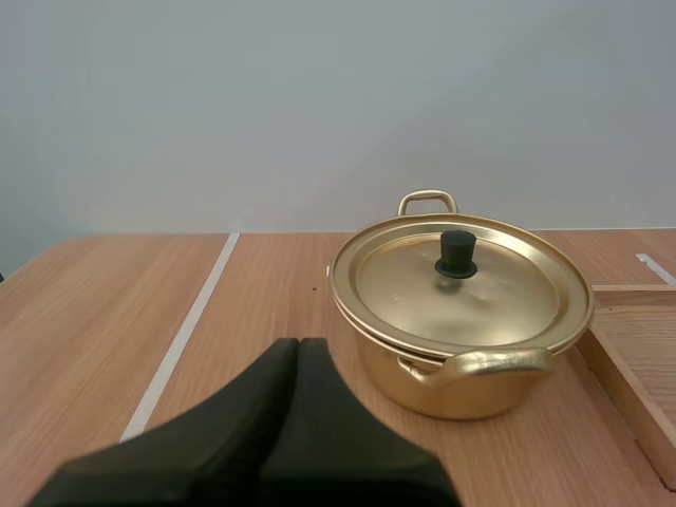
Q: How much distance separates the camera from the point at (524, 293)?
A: ~25.9 centimetres
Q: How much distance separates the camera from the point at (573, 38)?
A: ~37.8 centimetres
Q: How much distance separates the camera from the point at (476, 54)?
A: ~38.7 centimetres
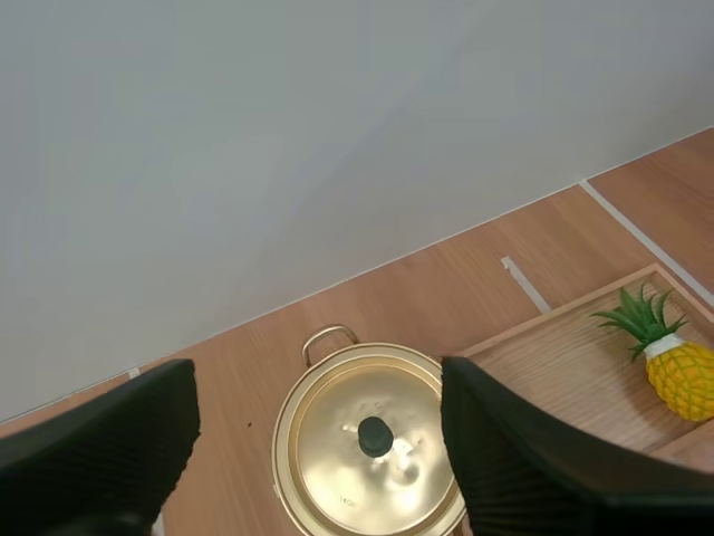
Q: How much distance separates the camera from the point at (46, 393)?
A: ~46.0 centimetres
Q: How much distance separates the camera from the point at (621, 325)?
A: ~42.3 centimetres
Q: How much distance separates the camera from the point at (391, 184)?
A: ~42.9 centimetres
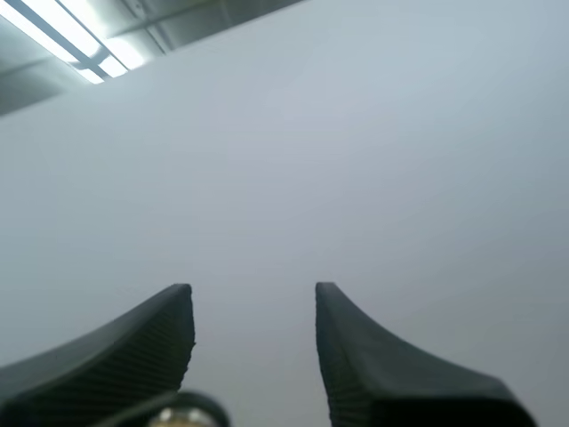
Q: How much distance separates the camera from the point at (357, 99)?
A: ~43.2 centimetres
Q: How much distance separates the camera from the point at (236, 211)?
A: ~43.8 centimetres
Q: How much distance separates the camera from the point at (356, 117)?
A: ~43.2 centimetres
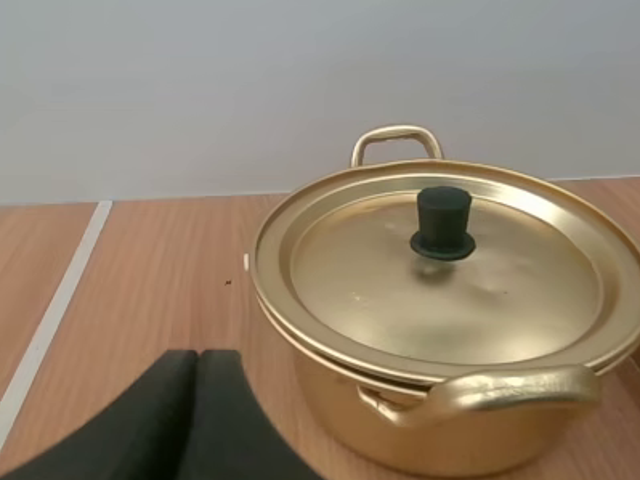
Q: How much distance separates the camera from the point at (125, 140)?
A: ~46.0 centimetres
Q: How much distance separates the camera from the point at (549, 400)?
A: ~19.9 centimetres
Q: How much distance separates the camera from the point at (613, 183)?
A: ~49.3 centimetres
